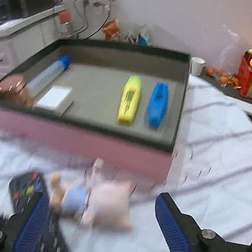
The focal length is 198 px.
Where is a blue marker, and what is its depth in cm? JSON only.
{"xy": [157, 105], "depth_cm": 26.6}
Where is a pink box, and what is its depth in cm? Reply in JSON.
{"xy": [78, 138], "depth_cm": 21.7}
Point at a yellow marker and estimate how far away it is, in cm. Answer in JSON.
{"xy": [129, 99], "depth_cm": 27.8}
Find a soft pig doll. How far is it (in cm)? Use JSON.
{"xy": [100, 199], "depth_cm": 16.7}
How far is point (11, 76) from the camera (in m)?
0.283
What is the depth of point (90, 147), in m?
0.219
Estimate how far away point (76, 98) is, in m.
0.314
